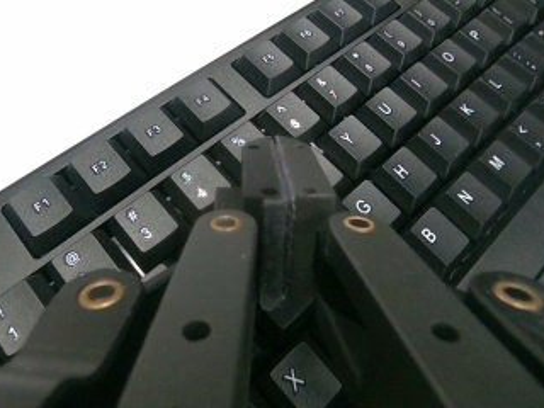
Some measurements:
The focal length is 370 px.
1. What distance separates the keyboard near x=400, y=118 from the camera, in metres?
Approximately 0.121 metres.
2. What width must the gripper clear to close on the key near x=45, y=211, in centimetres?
Around 1.8 centimetres across.
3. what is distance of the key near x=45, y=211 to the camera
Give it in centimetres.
Approximately 9.9 centimetres.
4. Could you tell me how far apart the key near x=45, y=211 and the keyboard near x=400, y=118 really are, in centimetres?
approx 11.1 centimetres
